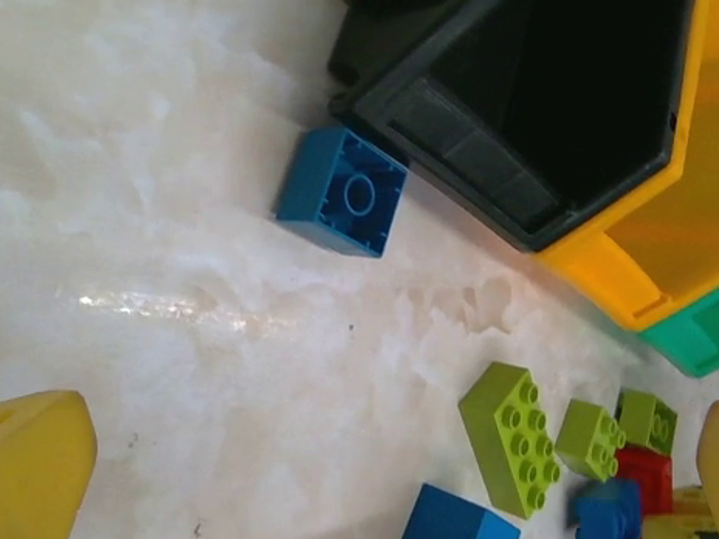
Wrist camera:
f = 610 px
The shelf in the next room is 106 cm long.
(1) Would you say the lone blue brick seen at (343, 189) is wider than 0.06 meters?
Solution: No
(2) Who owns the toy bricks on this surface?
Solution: I can't tell who owns them from the photo.
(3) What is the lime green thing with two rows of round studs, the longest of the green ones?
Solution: It's a toy building brick.
(4) What's the depth of the lone blue brick seen at (343, 189) in this frame? Tell me briefly.
Solution: It's roughly 0.190 meters from the lens.
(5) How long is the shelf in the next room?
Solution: 106 cm
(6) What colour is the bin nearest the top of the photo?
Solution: The bin nearest the top is black.
